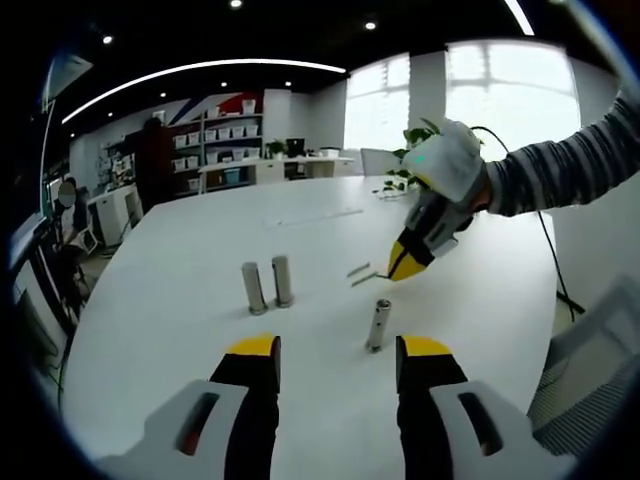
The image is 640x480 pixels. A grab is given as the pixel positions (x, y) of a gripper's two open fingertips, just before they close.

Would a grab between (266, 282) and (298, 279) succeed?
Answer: Yes

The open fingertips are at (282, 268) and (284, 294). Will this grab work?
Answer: Yes

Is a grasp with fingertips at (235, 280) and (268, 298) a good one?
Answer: Yes

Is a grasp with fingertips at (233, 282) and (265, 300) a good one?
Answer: Yes

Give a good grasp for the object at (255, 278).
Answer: [[240, 280], [268, 294]]

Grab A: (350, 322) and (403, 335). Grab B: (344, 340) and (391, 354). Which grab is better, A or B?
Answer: A

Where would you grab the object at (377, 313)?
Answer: [[360, 323], [395, 330]]

